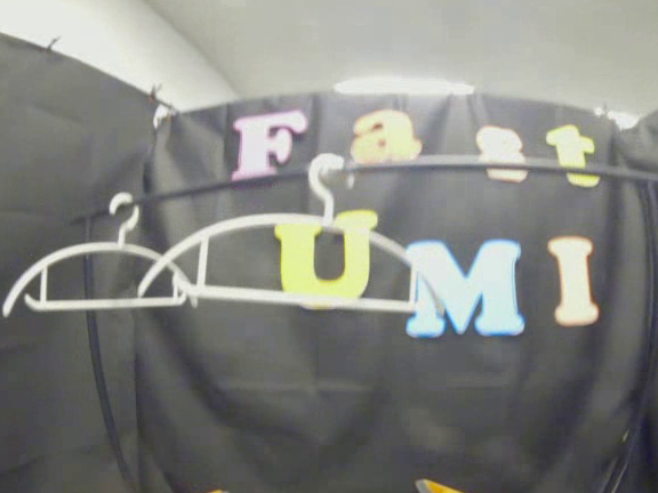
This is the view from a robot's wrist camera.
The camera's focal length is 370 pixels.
Q1. closer to camera: the spot at pixel (489, 450) or the spot at pixel (534, 205)?
A1. spot at pixel (489, 450)

Q2. What depth does the camera see the spot at pixel (340, 434) at in millimetres? Just the number.
A2. 947

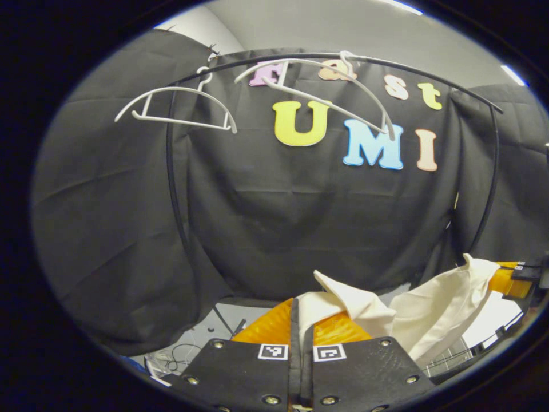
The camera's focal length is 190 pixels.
Q3. What depth does the camera see the spot at pixel (394, 255) at in millimetres? Just the number.
A3. 947

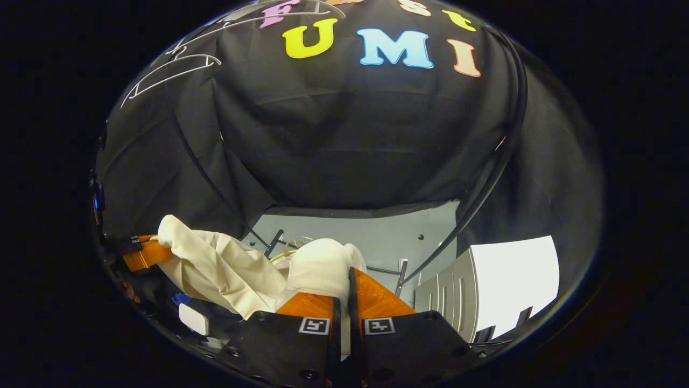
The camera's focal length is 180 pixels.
Q4. What depth does the camera see the spot at pixel (397, 268) at in millimetres? Just the number.
A4. 878

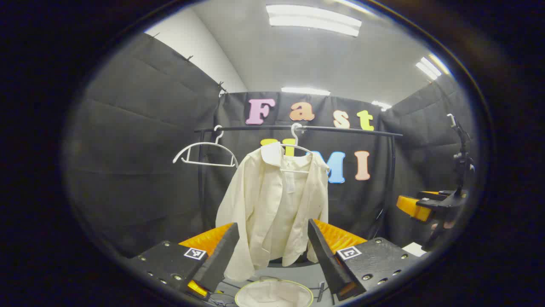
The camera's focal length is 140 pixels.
Q5. What depth does the camera see the spot at pixel (256, 207) at in millimetres? Just the number.
A5. 401

